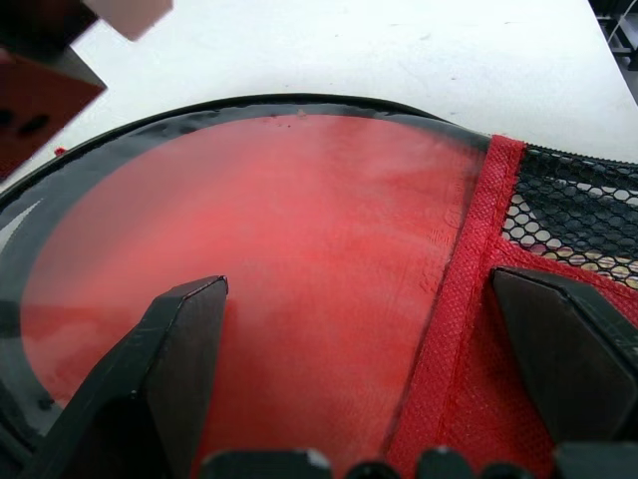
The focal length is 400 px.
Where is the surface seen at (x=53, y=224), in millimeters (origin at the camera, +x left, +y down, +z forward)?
(91, -6, 133)

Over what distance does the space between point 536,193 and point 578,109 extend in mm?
94

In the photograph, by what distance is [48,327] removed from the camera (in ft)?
0.347

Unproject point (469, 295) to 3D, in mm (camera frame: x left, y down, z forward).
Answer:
(-39, 14, 103)

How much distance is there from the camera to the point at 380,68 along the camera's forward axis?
22.1 centimetres

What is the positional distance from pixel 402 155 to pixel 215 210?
0.226 ft

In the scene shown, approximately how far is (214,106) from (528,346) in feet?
0.483

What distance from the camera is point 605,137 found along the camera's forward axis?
16.4 centimetres

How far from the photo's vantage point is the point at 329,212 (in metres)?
0.130

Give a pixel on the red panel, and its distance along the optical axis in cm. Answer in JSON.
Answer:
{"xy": [357, 283], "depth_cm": 11.1}

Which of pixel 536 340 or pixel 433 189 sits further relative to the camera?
pixel 433 189

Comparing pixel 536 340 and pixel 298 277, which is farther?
pixel 298 277

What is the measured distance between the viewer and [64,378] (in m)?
0.095

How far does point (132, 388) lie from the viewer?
0.058 meters

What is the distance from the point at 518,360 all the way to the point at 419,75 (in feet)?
0.553

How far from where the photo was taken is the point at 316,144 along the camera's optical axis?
0.152 meters

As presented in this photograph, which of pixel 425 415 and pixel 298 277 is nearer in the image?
pixel 425 415

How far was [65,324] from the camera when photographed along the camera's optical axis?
106mm
